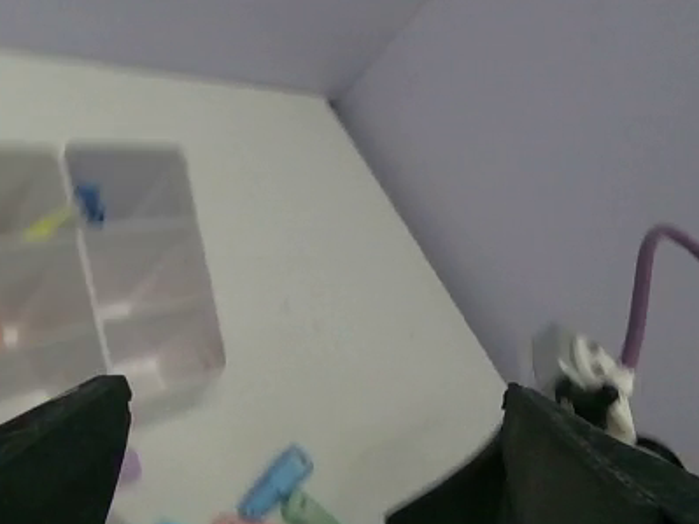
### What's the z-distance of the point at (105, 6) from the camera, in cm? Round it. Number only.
64

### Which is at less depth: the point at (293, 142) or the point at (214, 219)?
point at (214, 219)

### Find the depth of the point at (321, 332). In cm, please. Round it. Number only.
68

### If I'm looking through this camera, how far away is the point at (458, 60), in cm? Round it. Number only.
89

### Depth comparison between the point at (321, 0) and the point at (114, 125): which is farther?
point at (321, 0)

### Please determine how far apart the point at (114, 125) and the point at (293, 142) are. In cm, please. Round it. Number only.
25

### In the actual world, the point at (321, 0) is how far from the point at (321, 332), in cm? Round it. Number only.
38

